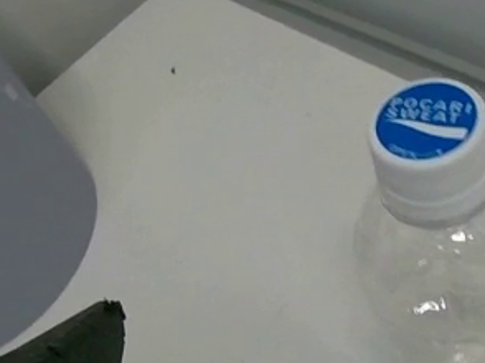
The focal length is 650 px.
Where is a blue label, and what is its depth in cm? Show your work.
Position in the image: (429, 117)
Opposite edges: (376, 121), (475, 121)
Span in the image = 475 − 376 = 99 px
Real span ≈ 2.4 cm
Distance = focal length × real span / span in the image = 650 × 2.4 / 99 = 15.8 cm
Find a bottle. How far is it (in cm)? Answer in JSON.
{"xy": [459, 233], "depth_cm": 17.3}
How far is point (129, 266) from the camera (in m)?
0.434
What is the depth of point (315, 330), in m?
0.370
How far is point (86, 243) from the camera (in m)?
0.452
